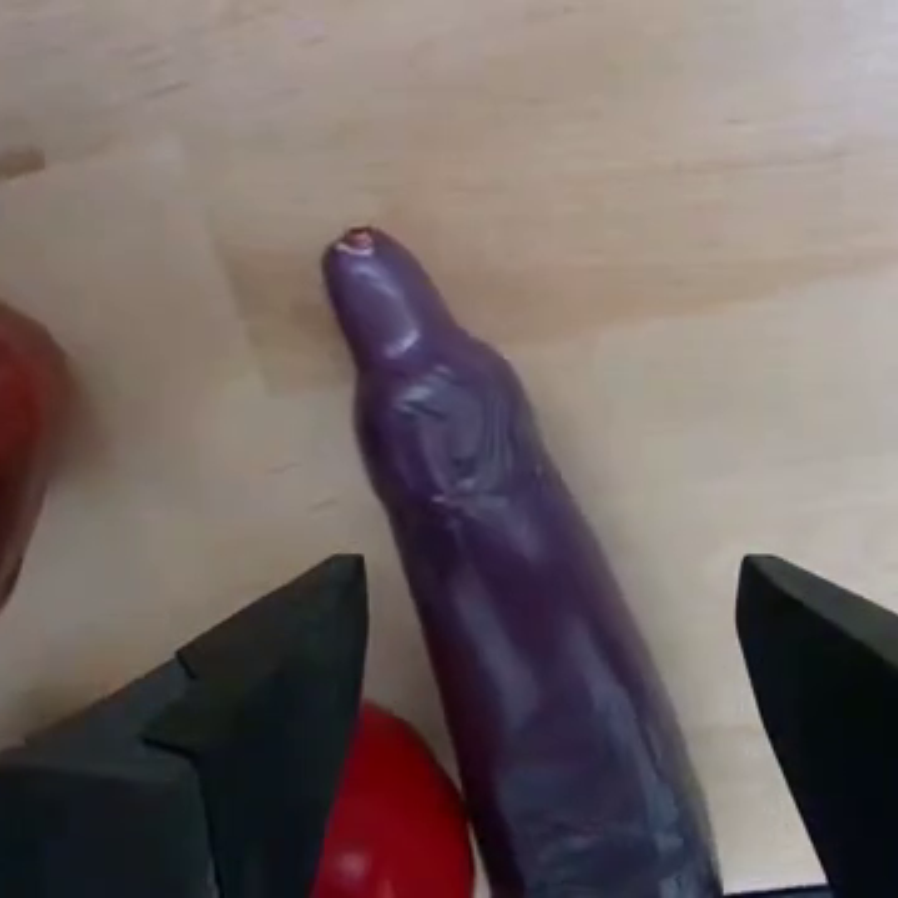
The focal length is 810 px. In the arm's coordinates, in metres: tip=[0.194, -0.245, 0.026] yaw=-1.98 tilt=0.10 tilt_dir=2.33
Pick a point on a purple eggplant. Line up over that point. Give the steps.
Purple eggplant: pixel (497, 574)
Where the gripper would land: (561, 561)
Offset right in the image ≈ -0.009 m
Offset up in the image ≈ -0.002 m
Image right, in the arm's axes = (cos(yaw), sin(yaw)) = (cos(-1.98), sin(-1.98)) = (-0.398, -0.917)
Image up, in the arm's axes = (-sin(yaw), cos(yaw)) = (0.917, -0.398)
Move = offset right × image right + offset up × image up = -0.009 × (-0.398, -0.917) + (-0.002) × (0.917, -0.398) = (0.002, 0.009) m
Goal = tip + move = (0.194, -0.245) + (0.002, 0.009) = (0.196, -0.236) m
Distance to move = √(0.002² + 0.009²) = 0.009 m
Already lined up (within 0.02 m)? 0.009 < 0.02, so yes
